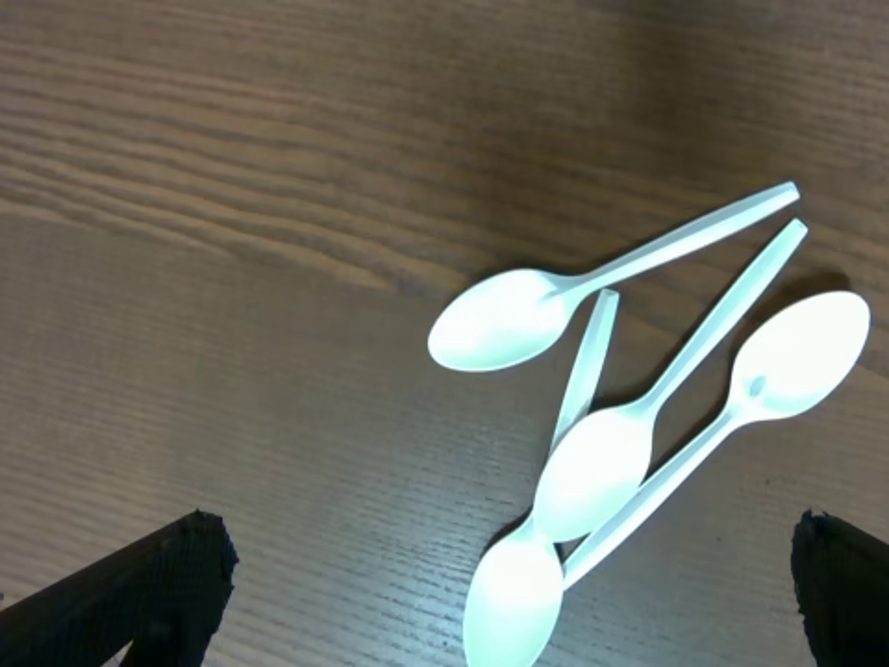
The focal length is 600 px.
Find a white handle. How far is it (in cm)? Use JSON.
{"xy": [732, 219], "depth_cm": 25.3}
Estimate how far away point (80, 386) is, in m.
0.27
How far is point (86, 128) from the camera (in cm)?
27.9
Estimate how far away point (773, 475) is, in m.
0.25
